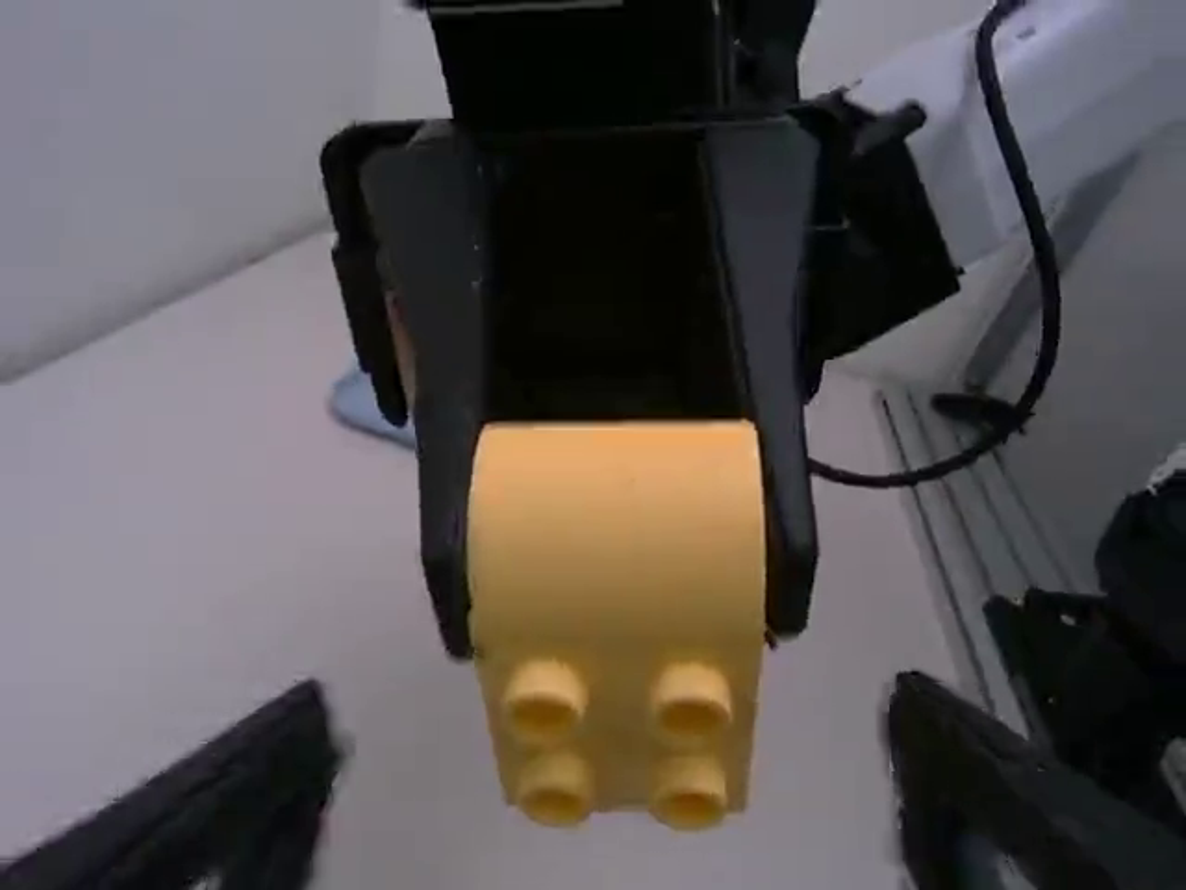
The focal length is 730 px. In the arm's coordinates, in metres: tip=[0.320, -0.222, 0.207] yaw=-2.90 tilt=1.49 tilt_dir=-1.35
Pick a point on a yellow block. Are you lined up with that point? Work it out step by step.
Yellow block: pixel (618, 538)
Spot straight below the gripper: (612, 714)
Offset right in the picture ≈ -0.008 m
Offset up in the picture ≈ -0.006 m (as if seen from straight overhead; perspective puts the point's pixel above the landing spot)
Picture right, in the arm's axes = (cos(yaw), sin(yaw)) = (cos(-2.90), sin(-2.90)) = (-0.971, -0.239)
Picture up, in the arm's axes = (-sin(yaw), cos(yaw)) = (0.239, -0.971)
Move = offset right × picture right + offset up × picture up = -0.008 × (-0.971, -0.239) + (-0.006) × (0.239, -0.971) = (0.006, 0.008) m
Target = tip + move = (0.320, -0.222) + (0.006, 0.008) = (0.326, -0.214) m
Distance to move = √(0.006² + 0.008²) = 0.010 m
Lined up (within 0.02 m)? 0.010 < 0.02, so yes
